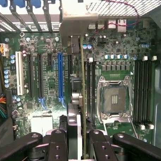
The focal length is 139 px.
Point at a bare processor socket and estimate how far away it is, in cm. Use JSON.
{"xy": [115, 98], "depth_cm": 30.0}
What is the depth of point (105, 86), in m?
0.294
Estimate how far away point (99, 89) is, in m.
0.295
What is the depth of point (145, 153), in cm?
8.1
